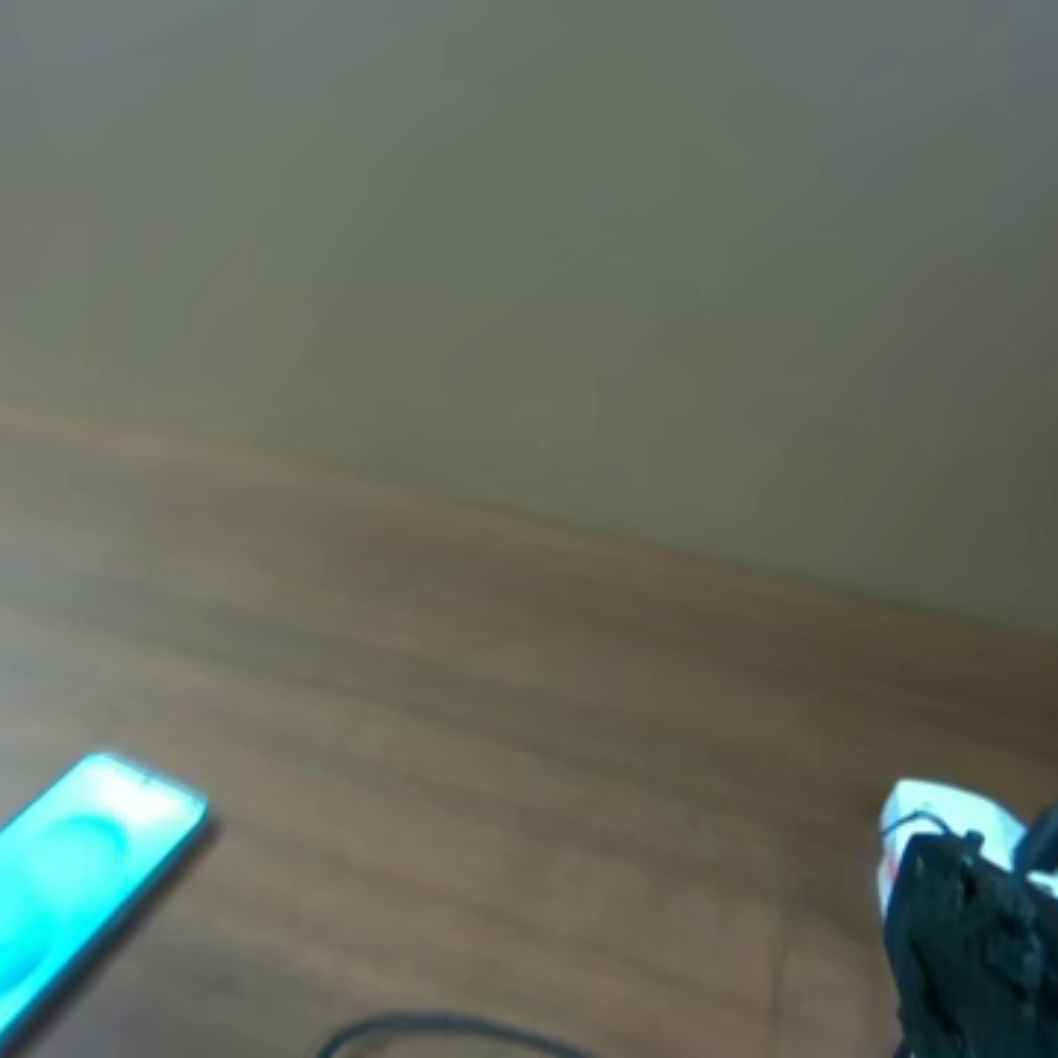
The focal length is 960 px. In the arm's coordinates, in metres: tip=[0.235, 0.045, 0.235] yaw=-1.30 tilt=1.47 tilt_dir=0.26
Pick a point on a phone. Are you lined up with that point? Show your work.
Phone: at (74, 862)
Going straight down, the gripper lands: below the image
Gap right in the image ≈ -0.119 m
Gap up in the image ≈ 0.196 m
Image right, in the arm's axes = (cos(yaw), sin(yaw)) = (cos(-1.30), sin(-1.30)) = (0.267, -0.964)
Image up, in the arm's axes = (-sin(yaw), cos(yaw)) = (0.964, 0.267)
Move = gap right * image right + gap up * image up = -0.119 * (0.267, -0.964) + 0.196 * (0.964, 0.267) = (0.157, 0.167) m
Target = tip + move = (0.235, 0.045) + (0.157, 0.167) = (0.392, 0.212) m
Distance to move = sqrt(0.157^2 + 0.167^2) = 0.229 m
Lined up (within 0.02 m)? 0.229 >= 0.02, so no
